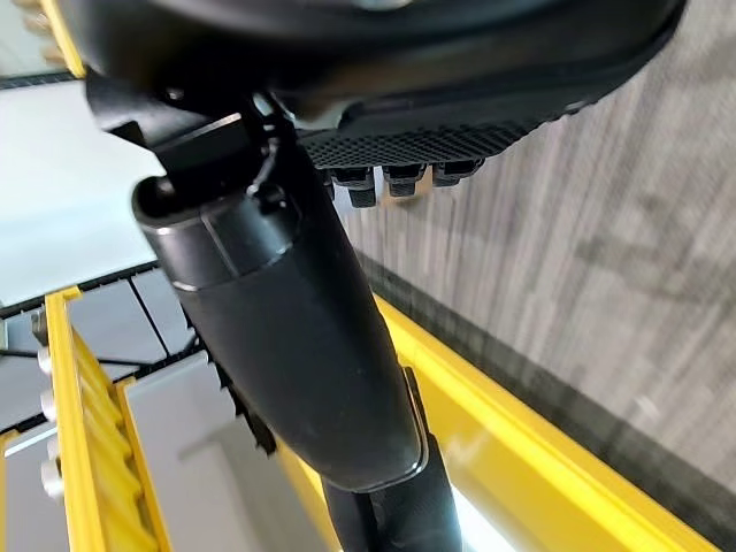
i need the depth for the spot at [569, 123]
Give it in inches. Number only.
26.0
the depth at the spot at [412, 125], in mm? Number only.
73
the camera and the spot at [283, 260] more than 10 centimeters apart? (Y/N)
N
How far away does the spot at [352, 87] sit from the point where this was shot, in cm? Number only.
5.8
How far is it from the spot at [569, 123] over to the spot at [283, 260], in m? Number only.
0.779
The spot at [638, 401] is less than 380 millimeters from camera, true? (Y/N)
N
